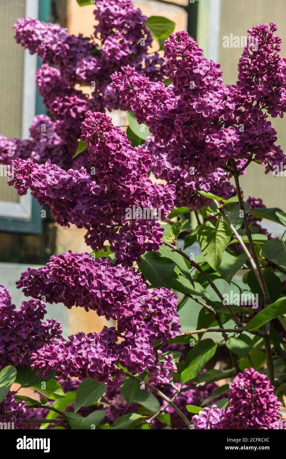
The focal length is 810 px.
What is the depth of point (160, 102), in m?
1.00
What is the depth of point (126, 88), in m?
1.01
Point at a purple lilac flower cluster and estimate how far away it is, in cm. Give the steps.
Position in the image: (104, 194)
Edges: (15, 159), (162, 228)
Size in pixels = sqrt((162 - 15)^2 + (228 - 159)^2) = 162 px
Actual size ≈ 19.9 cm
Depth = focal length * actual size / size in pixels = 810 * 19.9 / 162 = 99.5 cm
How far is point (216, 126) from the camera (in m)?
0.99
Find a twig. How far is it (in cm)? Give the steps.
Position in the image: (261, 282)
Edges: (235, 169), (273, 384)
Size in pixels = sqrt((273 - 235)^2 + (384 - 169)^2) = 218 px
Actual size ≈ 28.0 cm
Depth = focal length * actual size / size in pixels = 810 * 28.0 / 218 = 104.0 cm
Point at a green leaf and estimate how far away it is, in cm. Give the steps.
Position in the image: (214, 242)
Edges: (212, 268), (221, 220)
Size in pixels = sqrt((221 - 212)^2 + (268 - 220)^2) = 49 px
Actual size ≈ 6.6 cm
Depth = focal length * actual size / size in pixels = 810 * 6.6 / 49 = 109.1 cm
